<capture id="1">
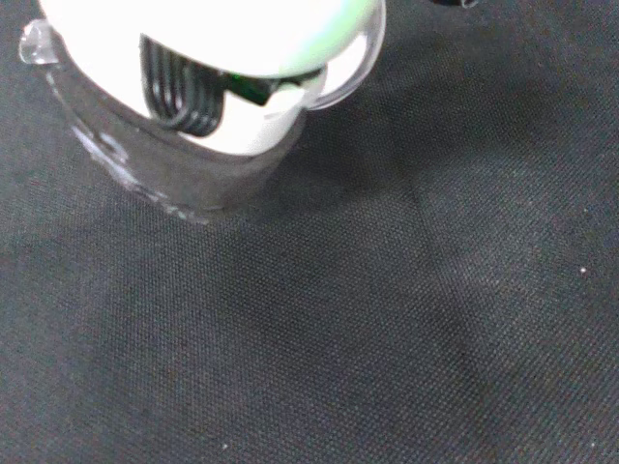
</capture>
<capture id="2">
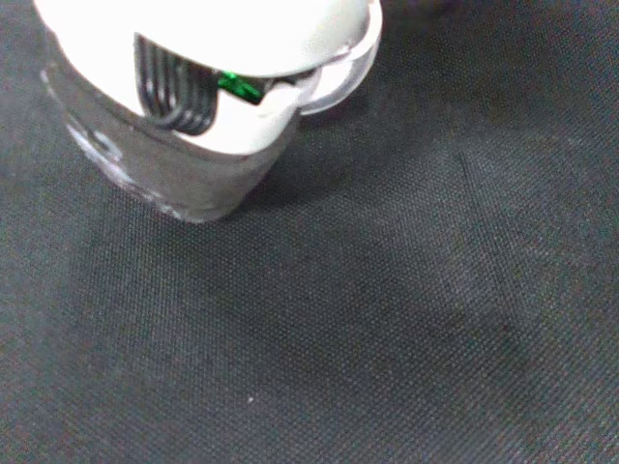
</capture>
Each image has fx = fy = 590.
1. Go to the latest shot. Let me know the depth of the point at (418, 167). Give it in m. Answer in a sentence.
Measured from the camera, the point at (418, 167) is 0.125 m away.
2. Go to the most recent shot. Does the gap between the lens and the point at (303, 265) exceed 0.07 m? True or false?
True
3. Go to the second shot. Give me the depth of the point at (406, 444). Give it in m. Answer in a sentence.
The point at (406, 444) appears at a camera distance of 0.099 m.
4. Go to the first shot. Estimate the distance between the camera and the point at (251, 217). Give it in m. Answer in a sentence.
The point at (251, 217) appears at a camera distance of 0.135 m.
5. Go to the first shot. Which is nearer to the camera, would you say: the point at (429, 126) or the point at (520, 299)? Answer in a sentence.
Checking the point at (429, 126) against the point at (520, 299), the one with less depth is the point at (520, 299).
